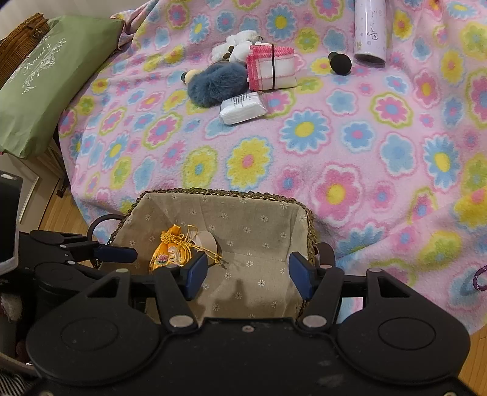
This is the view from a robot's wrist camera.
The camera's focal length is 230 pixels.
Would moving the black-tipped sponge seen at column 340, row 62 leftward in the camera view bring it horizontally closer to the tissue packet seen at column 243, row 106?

yes

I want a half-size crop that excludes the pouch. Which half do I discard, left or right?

left

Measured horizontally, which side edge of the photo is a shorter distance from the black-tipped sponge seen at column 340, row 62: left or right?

right

